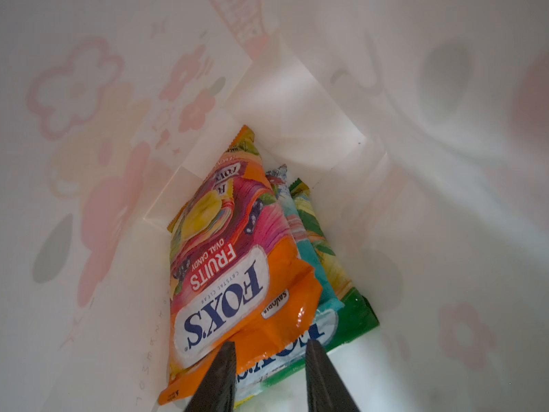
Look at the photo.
Operator: Suppose a caption reads 'the inner teal packet seen at [310, 260] appears on the right side of the orange packet seen at [226, 271]'. Is the caption correct?
Robot: yes
Operator: Moving from the orange packet seen at [226, 271] to the inner teal packet seen at [310, 260], does the horizontal pixel coordinate increase?
Robot: yes
